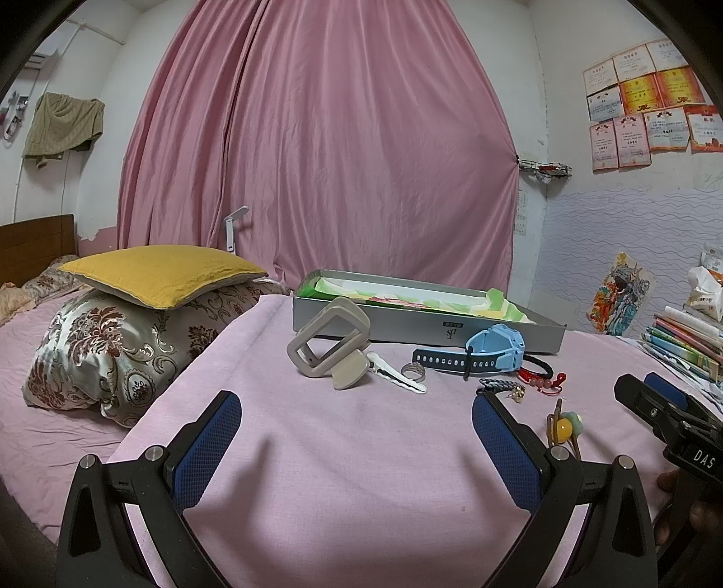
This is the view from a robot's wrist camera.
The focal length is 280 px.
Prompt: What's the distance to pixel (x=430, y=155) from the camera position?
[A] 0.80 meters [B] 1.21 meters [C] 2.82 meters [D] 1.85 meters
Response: [B] 1.21 meters

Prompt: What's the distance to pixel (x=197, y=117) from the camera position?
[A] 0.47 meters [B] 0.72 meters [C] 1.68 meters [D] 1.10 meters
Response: [D] 1.10 meters

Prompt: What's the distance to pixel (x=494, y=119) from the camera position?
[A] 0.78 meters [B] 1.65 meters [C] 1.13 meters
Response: [C] 1.13 meters

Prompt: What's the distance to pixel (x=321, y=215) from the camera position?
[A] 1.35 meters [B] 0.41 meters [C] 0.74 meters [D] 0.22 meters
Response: [A] 1.35 meters

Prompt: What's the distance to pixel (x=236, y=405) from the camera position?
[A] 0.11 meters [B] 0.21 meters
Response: [A] 0.11 meters

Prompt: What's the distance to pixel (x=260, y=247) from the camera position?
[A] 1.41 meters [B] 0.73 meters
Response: [A] 1.41 meters

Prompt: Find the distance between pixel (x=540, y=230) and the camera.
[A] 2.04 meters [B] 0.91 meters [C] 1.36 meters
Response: [C] 1.36 meters

